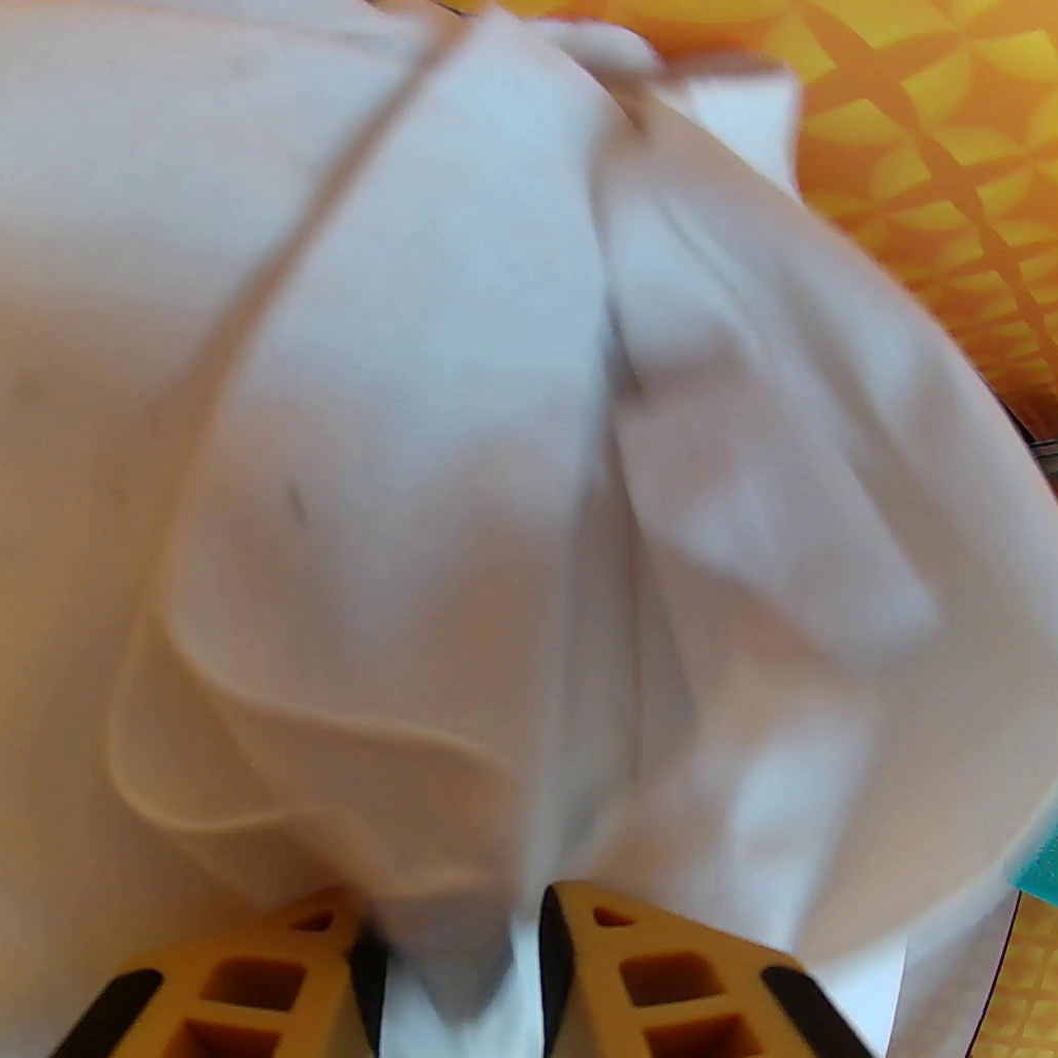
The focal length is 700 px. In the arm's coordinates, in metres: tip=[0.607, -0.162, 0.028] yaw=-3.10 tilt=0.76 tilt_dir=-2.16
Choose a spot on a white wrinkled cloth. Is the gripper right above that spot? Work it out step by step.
White wrinkled cloth: pixel (336, 438)
Going straight down, the gripper lands at: (369, 845)
Error right in the picture ≈ -0.007 m
Error up in the picture ≈ 0.063 m
Picture right, in the arm's axes = (cos(yaw), sin(yaw)) = (cos(-3.10), sin(-3.10)) = (-0.999, -0.042)
Picture up, in the arm's axes = (-sin(yaw), cos(yaw)) = (0.042, -0.999)
Move = error right × picture right + error up × picture up = -0.007 × (-0.999, -0.042) + 0.063 × (0.042, -0.999) = (0.010, -0.063) m
Target = tip + move = (0.607, -0.162) + (0.010, -0.063) = (0.617, -0.225) m
Distance to move = √(0.010² + (-0.063)²) = 0.064 m
Lined up (within 0.02 m)? 0.064 ≥ 0.02, so no
